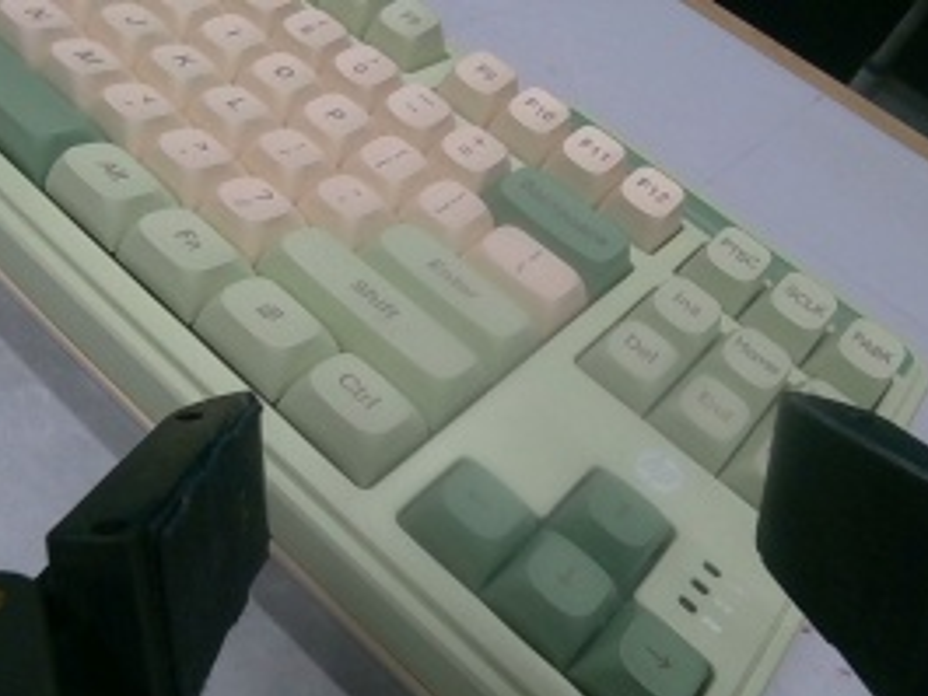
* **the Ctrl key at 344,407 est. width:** 23 millimeters
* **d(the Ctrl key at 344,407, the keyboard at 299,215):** 52 millimeters
